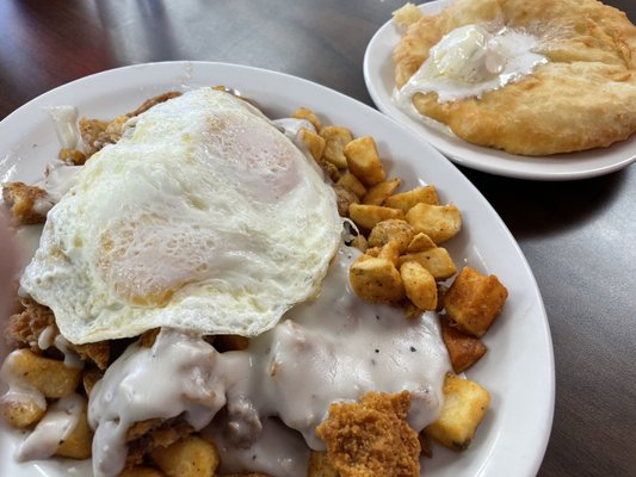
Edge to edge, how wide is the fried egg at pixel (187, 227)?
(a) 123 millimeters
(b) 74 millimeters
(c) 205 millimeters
(a) 123 millimeters

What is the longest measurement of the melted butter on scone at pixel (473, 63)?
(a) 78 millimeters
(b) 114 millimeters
(a) 78 millimeters

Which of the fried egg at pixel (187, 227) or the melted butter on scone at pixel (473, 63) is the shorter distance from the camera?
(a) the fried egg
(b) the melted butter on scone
(a) the fried egg

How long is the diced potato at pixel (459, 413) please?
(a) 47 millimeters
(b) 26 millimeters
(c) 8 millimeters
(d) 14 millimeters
(b) 26 millimeters

